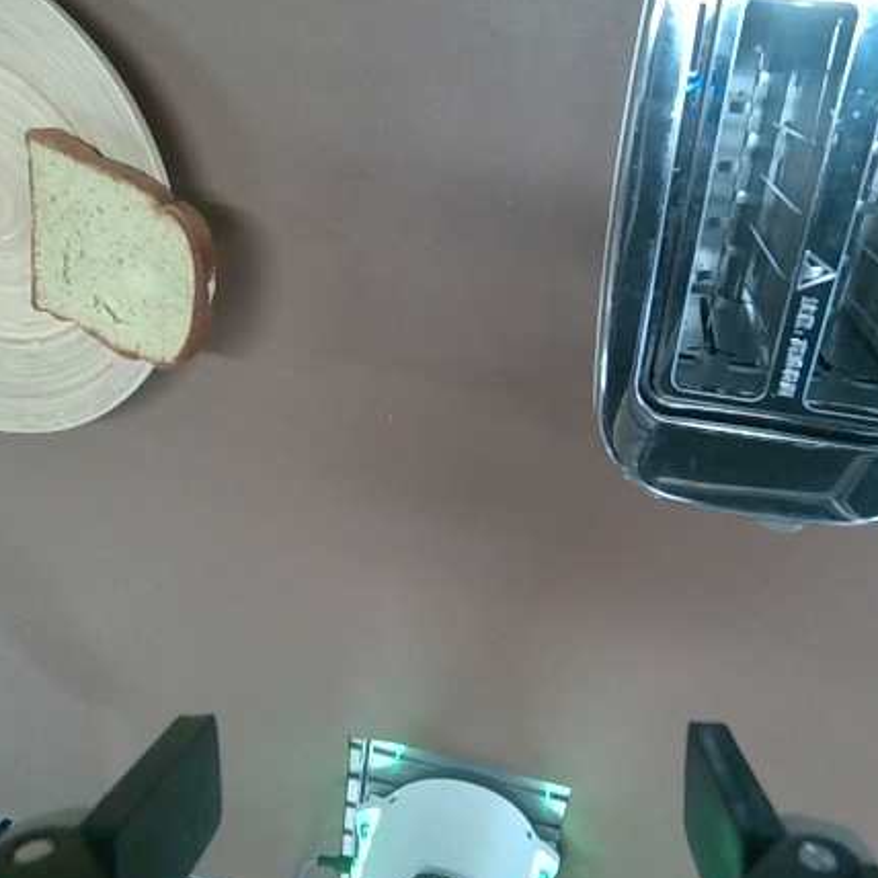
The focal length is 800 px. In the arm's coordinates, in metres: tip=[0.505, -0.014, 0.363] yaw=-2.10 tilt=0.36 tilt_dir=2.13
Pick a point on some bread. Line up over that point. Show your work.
Bread: at (122, 251)
Going straight down, the gripper lands at: (587, 302)
Offset right in the image ≈ -0.275 m
Offset up in the image ≈ 0.038 m
Image right, in the arm's axes = (cos(yaw), sin(yaw)) = (cos(-2.10), sin(-2.10)) = (-0.505, -0.863)
Image up, in the arm's axes = (-sin(yaw), cos(yaw)) = (0.863, -0.505)
Move = offset right · image right + offset up · image up = -0.275 · (-0.505, -0.863) + 0.038 · (0.863, -0.505) = (0.172, 0.218) m
Target = tip + move = (0.505, -0.014) + (0.172, 0.218) = (0.677, 0.204) m
Distance to move = √(0.172² + 0.218²) = 0.278 m
Already lined up (within 0.02 m)? 0.278 ≥ 0.02, so no
